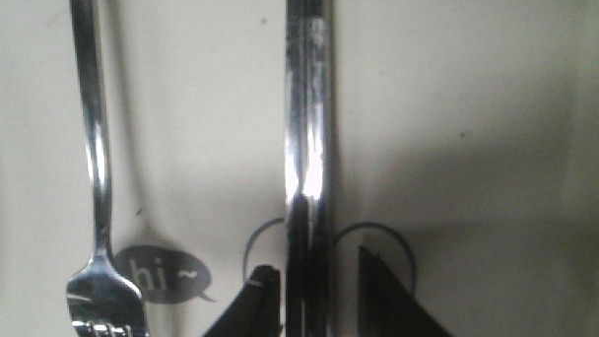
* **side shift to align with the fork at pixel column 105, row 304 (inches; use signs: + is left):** 2.4
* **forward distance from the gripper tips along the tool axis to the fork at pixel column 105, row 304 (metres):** 0.015
